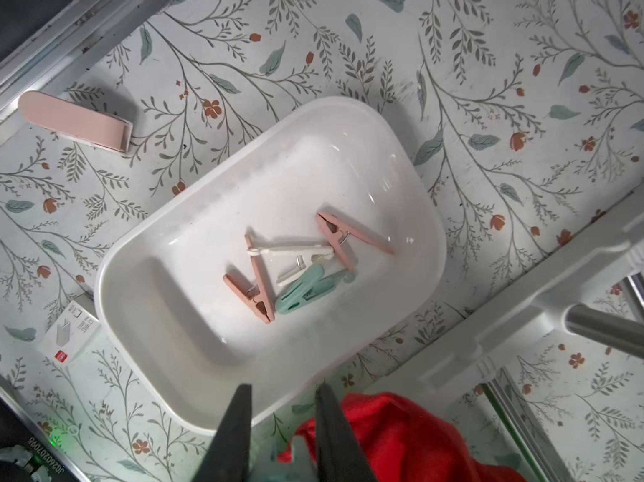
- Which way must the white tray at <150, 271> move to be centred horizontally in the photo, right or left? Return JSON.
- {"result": "right"}
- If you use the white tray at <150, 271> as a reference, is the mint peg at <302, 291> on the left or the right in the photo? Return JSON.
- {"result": "right"}
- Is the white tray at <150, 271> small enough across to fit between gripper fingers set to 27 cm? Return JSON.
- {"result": true}
